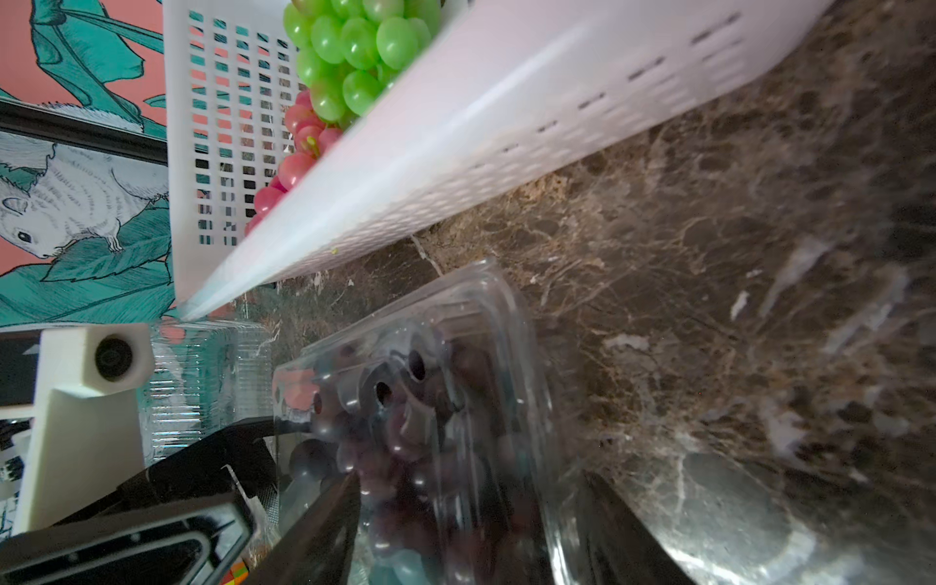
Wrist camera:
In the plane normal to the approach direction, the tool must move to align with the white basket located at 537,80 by 0.3 in to the right and 3.6 in up.
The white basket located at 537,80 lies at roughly 1.2 in from the camera.
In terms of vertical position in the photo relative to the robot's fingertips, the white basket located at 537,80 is further up.
